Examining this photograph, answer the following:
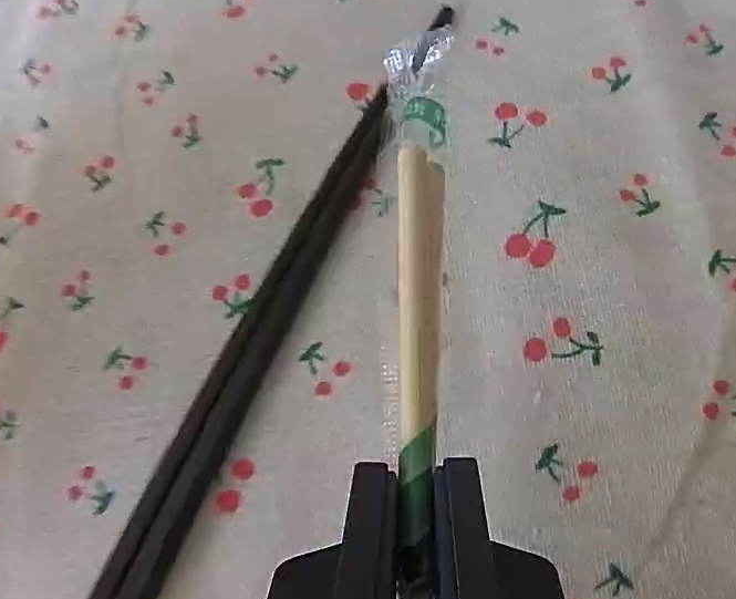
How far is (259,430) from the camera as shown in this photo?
0.189m

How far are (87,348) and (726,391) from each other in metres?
0.159

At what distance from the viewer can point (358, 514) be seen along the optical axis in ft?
0.345

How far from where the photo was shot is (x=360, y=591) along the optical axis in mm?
88

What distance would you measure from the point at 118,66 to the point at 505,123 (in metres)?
0.130

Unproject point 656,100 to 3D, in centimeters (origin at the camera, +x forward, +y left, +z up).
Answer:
(20.2, -7.6, 5.2)

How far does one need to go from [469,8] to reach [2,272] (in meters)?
0.160

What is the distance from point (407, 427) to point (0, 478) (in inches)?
5.16

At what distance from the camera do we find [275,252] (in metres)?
0.209

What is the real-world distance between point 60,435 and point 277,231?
7.8cm

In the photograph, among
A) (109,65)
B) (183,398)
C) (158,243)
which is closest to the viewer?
(183,398)

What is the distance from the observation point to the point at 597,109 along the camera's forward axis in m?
0.205

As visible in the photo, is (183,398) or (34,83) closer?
(183,398)

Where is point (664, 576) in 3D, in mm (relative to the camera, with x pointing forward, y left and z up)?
(153, -60, -57)

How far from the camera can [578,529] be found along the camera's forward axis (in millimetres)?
162

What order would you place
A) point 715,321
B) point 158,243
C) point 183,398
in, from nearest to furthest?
point 715,321 < point 183,398 < point 158,243

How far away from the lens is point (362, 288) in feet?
0.651

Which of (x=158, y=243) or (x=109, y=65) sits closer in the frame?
(x=158, y=243)

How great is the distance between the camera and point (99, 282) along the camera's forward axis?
218 mm

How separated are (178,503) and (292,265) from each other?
65 millimetres

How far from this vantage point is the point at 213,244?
21.5cm

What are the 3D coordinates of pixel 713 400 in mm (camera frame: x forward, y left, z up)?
(166, -75, -22)
